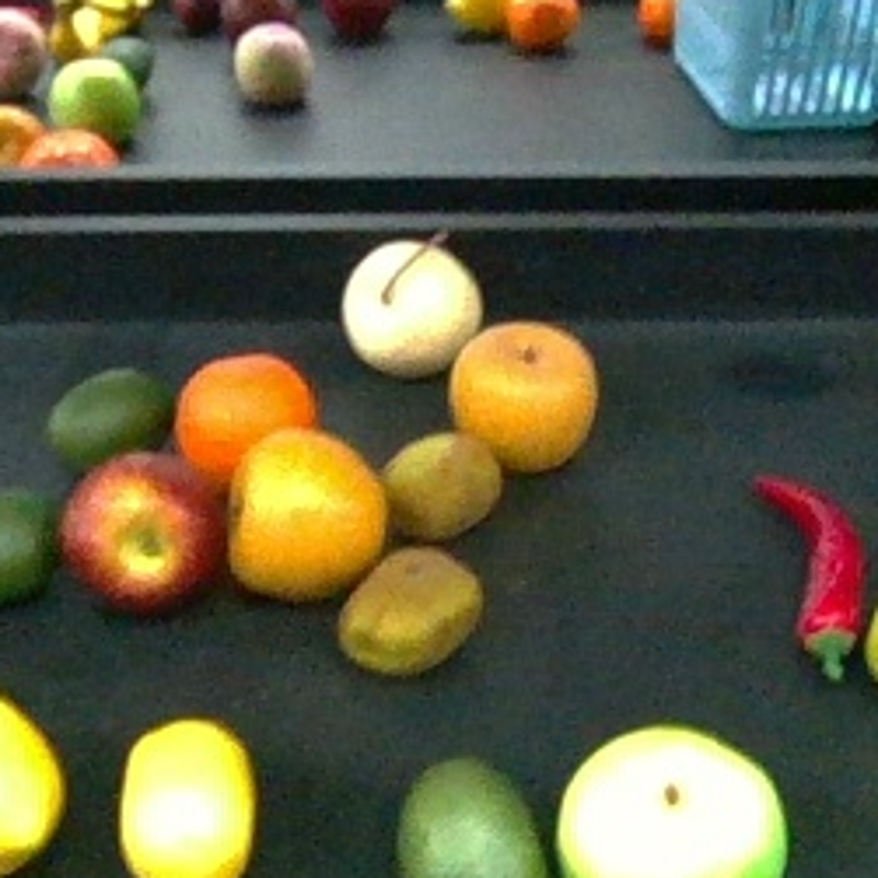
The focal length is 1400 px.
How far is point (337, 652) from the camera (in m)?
0.698
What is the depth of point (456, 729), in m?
0.652
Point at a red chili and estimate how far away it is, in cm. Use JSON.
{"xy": [827, 627], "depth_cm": 67.2}
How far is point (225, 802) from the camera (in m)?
0.553
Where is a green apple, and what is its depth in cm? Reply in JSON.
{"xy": [673, 820], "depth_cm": 52.5}
